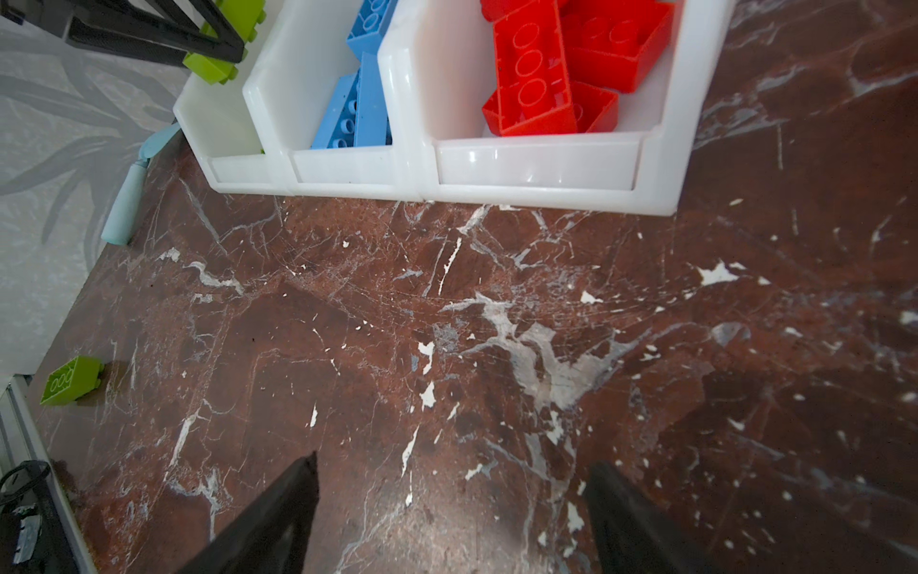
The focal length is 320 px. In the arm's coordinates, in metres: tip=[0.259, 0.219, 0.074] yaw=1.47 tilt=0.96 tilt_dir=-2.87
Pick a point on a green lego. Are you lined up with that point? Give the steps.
Green lego: pixel (240, 18)
Where the gripper would land, going straight down: (509, 459)
Error right in the image: about -0.145 m
Error up in the image: about 0.266 m
Image right, in the arm's axes = (cos(yaw), sin(yaw)) = (cos(1.47), sin(1.47)) = (0.101, 0.995)
Image up, in the arm's axes = (-sin(yaw), cos(yaw)) = (-0.995, 0.101)
Move = error right * image right + error up * image up = -0.145 * (0.101, 0.995) + 0.266 * (-0.995, 0.101) = (-0.279, -0.117) m
Target = tip + move = (0.259, 0.219) + (-0.279, -0.117) = (-0.020, 0.102) m
Length of the move = sqrt((-0.279)^2 + (-0.117)^2) = 0.303 m
Lined up (within 0.02 m)? 0.303 >= 0.02, so no
